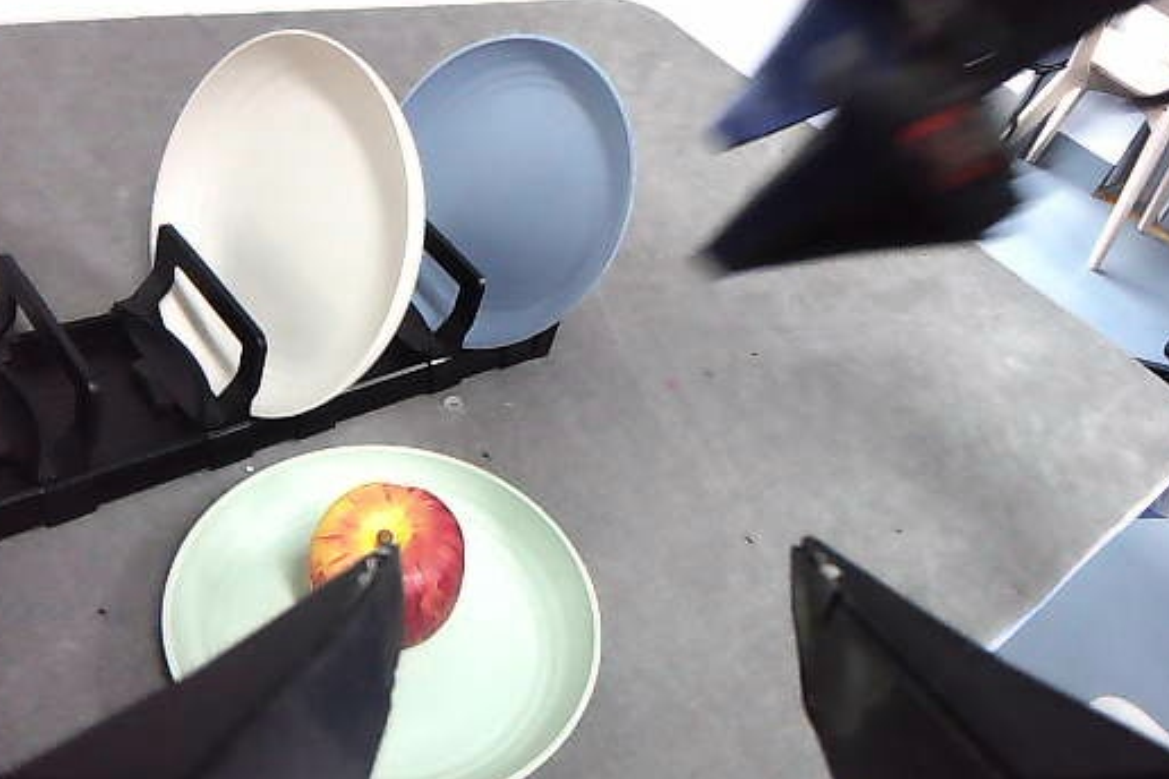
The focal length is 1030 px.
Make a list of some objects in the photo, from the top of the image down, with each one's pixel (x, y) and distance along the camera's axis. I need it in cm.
- blue plate: [524, 143], 64.3 cm
- white plate: [295, 173], 55.9 cm
- red apple: [427, 535], 47.1 cm

